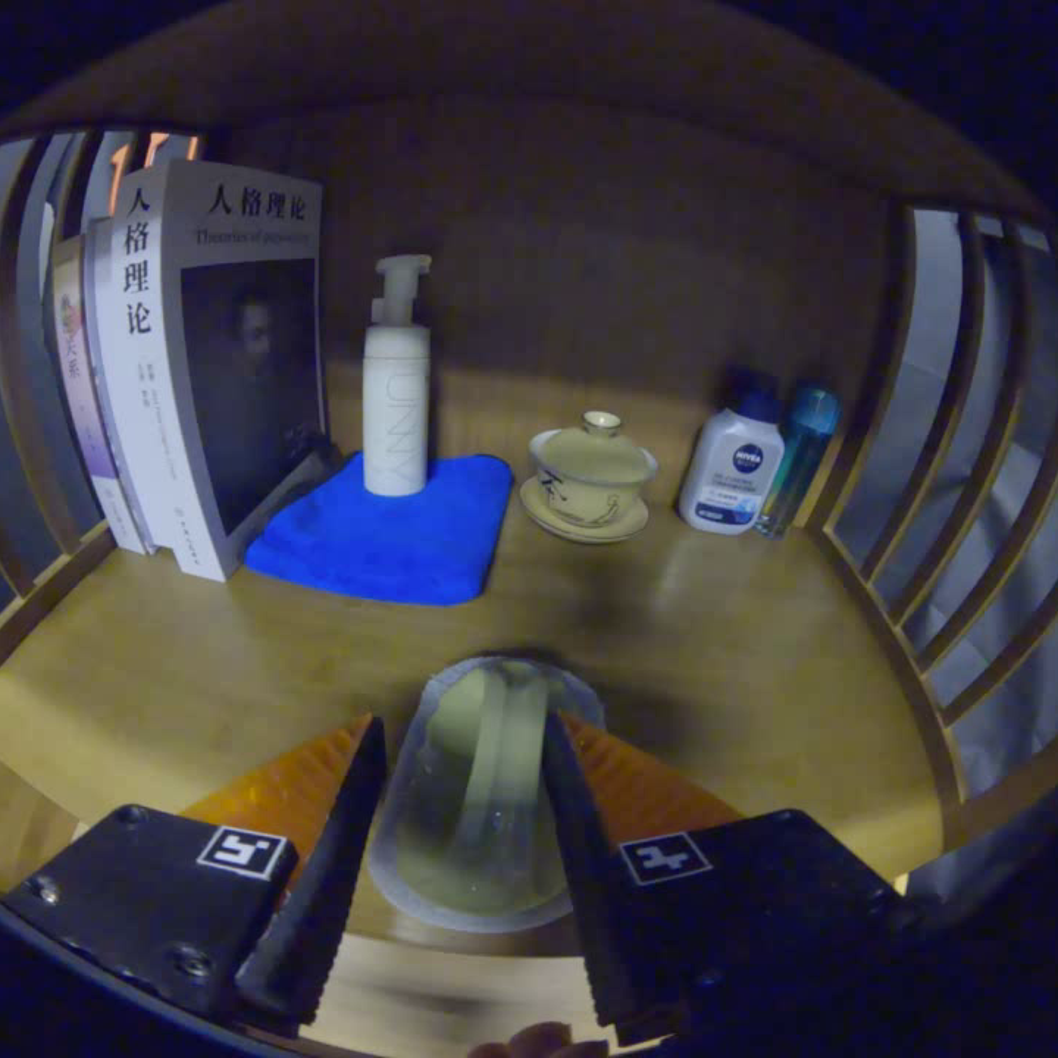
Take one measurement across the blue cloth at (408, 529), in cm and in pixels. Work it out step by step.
Real size ≈ 13.6 cm
Endpoints: (265, 528), (499, 530)
Apparent size = √((499 - 265)² + (530 - 528)²) = 234 px
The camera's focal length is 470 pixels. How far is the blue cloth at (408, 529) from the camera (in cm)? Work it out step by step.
Depth = focal length × real size / apparent size = 470 × 13.6 / 234 = 27.3 cm
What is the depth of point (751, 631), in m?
0.237
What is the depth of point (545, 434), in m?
0.314
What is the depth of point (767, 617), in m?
0.247
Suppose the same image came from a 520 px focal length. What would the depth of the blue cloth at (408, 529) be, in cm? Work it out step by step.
Depth = focal length × real size / apparent size = 520 × 13.6 / 234 = 30.2 cm
